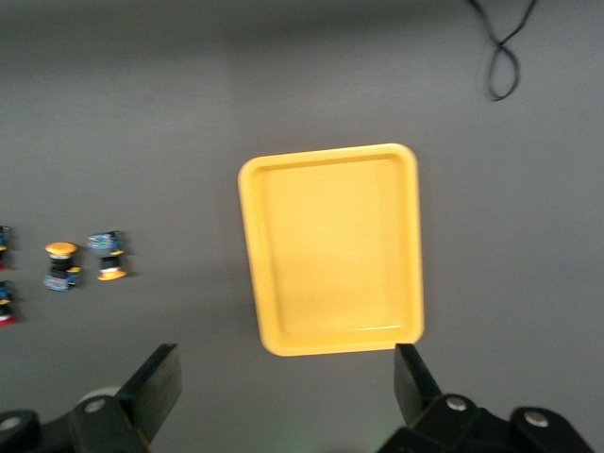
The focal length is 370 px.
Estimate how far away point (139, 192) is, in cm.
60.0
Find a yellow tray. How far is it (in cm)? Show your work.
Pixel: (332, 214)
Edges: (325, 150), (345, 351)
Span in the image = √((345 − 325)² + (351 − 150)²) = 202 px
Actual span ≈ 33.4 cm
Distance from the camera = focal length × actual span ÷ span in the image = 370 × 33.4 ÷ 202 = 61.2 cm
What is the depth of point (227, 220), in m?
0.603
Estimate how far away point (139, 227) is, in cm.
61.4
